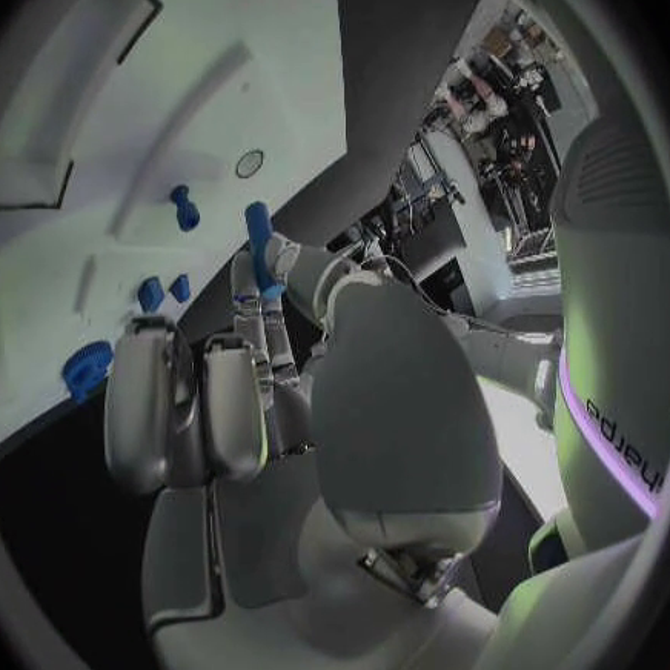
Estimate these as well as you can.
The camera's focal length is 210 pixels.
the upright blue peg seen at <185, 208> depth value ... 0.09 m.
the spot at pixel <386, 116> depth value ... 0.18 m.
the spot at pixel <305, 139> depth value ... 0.14 m.
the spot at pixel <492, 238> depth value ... 2.27 m.
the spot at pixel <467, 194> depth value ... 2.17 m.
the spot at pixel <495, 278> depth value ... 2.37 m.
